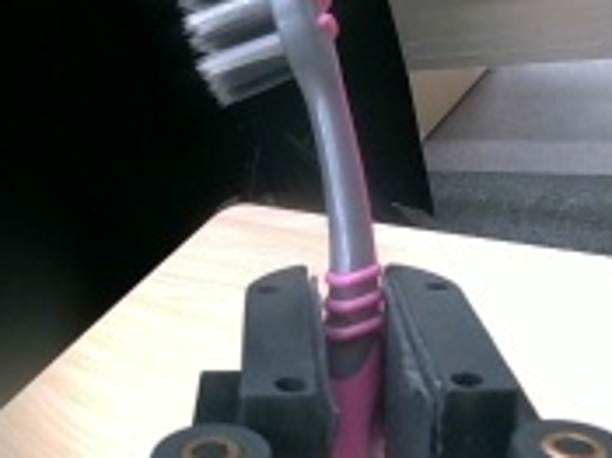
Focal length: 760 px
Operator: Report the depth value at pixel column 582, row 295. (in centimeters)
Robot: 41 centimeters
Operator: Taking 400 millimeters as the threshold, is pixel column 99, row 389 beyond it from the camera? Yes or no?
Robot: yes
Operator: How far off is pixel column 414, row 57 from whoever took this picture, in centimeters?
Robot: 171 centimeters
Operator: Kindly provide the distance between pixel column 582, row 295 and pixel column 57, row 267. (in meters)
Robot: 1.04 meters
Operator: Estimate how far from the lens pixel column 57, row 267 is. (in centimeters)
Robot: 128 centimeters
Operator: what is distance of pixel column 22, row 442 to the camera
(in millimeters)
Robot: 484 millimeters
